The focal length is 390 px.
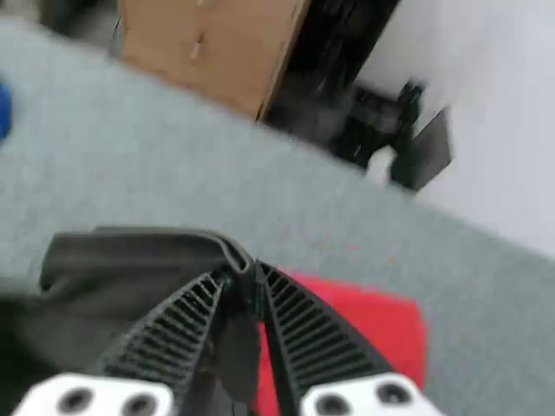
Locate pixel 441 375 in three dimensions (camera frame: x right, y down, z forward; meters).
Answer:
(0.179, 0.183, 0.418)

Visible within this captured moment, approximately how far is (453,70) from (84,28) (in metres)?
1.275

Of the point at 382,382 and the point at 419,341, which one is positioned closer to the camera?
the point at 382,382

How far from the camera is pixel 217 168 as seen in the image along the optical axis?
478 millimetres

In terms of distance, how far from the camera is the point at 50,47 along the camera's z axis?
1.682ft

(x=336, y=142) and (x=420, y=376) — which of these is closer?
(x=420, y=376)

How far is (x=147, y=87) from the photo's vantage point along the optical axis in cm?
51.7

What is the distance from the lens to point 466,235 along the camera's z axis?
1.722ft

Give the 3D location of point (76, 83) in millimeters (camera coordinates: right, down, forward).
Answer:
(-243, -148, 492)

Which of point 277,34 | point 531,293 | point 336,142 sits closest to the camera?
point 531,293

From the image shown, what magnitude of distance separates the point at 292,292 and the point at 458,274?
1.457 feet

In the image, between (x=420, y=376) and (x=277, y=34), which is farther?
(x=277, y=34)

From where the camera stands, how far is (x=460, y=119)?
3.555ft

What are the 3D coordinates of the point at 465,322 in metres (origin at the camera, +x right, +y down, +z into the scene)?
(0.223, 0.139, 0.457)

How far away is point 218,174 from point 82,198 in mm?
150

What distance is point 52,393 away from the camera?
7.1 cm

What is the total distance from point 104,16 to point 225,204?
54.53 inches

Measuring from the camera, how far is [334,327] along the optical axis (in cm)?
9.5

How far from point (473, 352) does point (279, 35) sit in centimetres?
85.9

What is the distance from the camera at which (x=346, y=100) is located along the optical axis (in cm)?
152.5

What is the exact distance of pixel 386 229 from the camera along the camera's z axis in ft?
1.630

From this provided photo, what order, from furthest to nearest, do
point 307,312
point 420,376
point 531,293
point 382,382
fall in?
point 531,293 > point 420,376 > point 307,312 > point 382,382

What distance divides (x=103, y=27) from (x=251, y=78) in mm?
701
